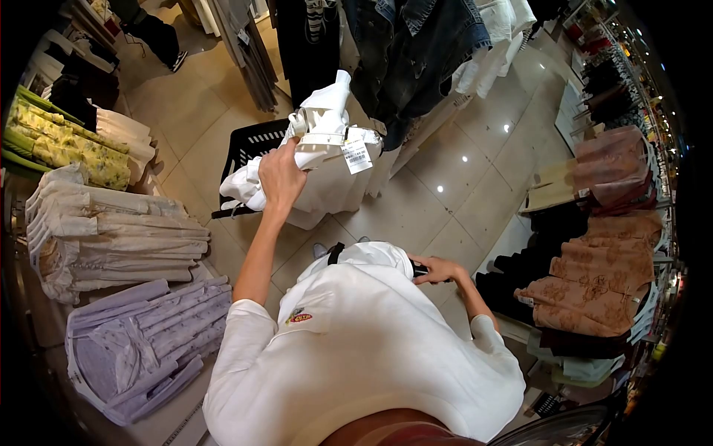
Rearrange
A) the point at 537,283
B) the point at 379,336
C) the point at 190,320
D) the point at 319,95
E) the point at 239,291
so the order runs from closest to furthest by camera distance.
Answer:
the point at 379,336 → the point at 239,291 → the point at 319,95 → the point at 537,283 → the point at 190,320

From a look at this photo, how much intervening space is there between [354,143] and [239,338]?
395mm

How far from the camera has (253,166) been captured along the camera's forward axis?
1.294 feet

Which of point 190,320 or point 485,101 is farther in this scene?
point 485,101

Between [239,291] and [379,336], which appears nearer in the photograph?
[379,336]

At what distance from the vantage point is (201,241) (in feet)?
3.848

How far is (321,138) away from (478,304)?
47.1cm

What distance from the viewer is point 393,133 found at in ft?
1.983

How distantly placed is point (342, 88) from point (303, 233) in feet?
3.430

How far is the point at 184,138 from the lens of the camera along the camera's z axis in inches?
56.69

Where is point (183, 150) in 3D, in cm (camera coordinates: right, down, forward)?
(-127.9, -47.3, 143.2)

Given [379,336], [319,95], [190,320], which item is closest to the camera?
[379,336]

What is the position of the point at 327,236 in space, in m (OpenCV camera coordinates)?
(-0.111, 0.164, 1.407)

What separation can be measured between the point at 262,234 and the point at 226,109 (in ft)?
5.212

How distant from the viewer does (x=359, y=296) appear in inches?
13.53

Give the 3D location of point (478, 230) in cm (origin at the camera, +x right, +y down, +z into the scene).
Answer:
(96.2, 15.1, 144.8)

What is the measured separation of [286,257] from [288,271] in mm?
96

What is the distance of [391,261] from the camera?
532 mm

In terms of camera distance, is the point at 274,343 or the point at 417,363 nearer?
the point at 417,363

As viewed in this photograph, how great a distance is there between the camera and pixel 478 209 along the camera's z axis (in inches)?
57.45

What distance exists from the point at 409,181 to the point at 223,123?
1435 mm

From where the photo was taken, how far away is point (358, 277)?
1.263 feet

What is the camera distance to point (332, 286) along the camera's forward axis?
15.50 inches
